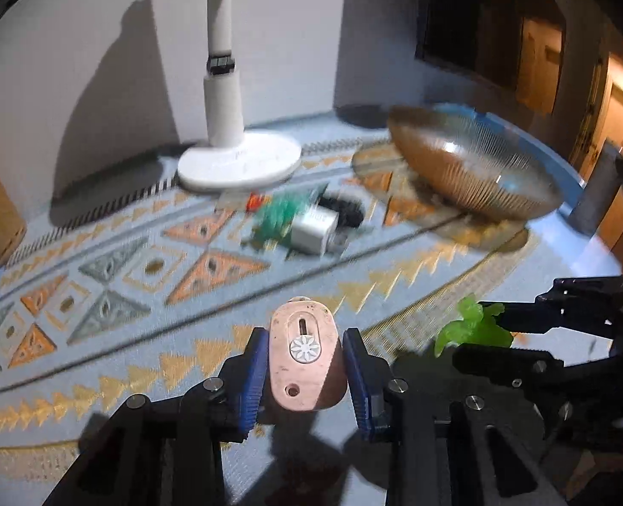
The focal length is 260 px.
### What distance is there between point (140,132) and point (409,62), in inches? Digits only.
20.4

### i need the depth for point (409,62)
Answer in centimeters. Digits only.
41.3

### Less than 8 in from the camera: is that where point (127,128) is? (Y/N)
N.

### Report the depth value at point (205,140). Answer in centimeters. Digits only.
35.8

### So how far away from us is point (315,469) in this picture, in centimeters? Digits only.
10.4

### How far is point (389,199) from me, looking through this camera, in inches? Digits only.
11.0

